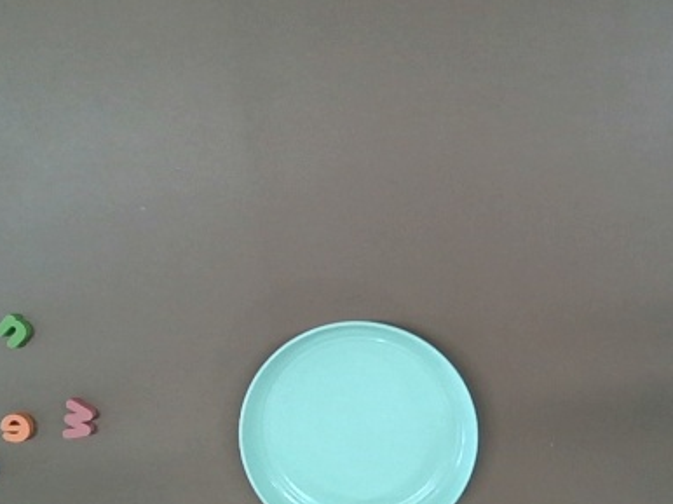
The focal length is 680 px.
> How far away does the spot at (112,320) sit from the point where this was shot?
58.4 cm.
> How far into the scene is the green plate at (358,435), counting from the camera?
56.5 cm.
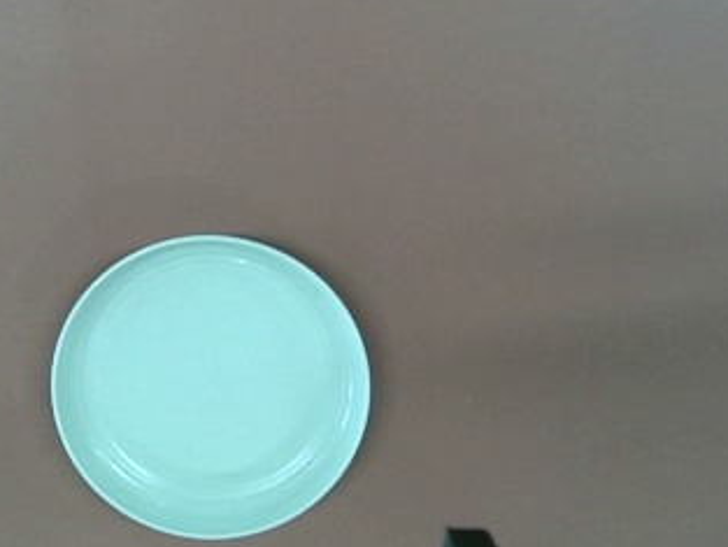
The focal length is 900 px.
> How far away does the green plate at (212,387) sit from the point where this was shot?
57.3 cm.
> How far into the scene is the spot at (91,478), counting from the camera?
56.3 cm.
